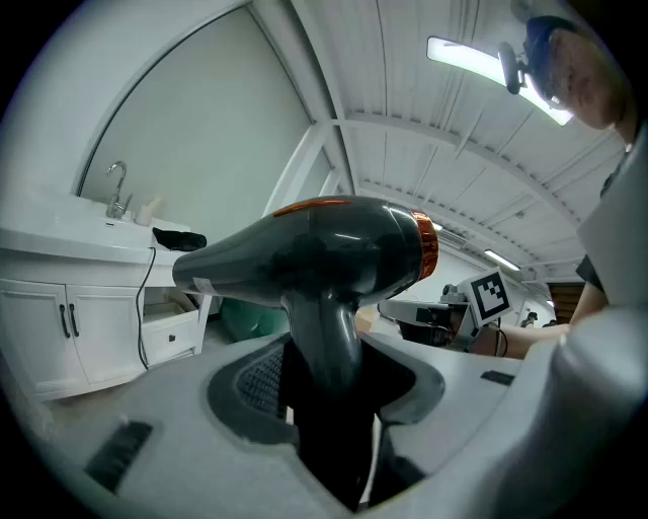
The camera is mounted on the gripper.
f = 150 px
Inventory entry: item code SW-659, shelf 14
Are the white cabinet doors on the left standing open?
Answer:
No, the cabinet doors are closed.
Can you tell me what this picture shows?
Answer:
A gripper holds a dark grey hair dryer with a copper-coloured rear end in a white room with a sink, a mirror and a person at the upper right.
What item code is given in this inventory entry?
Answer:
The item code is SW-659.
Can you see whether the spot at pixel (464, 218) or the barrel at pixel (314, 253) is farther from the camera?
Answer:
spot at pixel (464, 218)
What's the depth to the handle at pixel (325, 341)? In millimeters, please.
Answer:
80
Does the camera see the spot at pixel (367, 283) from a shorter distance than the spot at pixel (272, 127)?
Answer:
Yep
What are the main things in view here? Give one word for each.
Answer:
Dryer, gripper, faucet, mirror, cabinet, person, lights
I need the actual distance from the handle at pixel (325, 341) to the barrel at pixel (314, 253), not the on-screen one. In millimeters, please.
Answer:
50
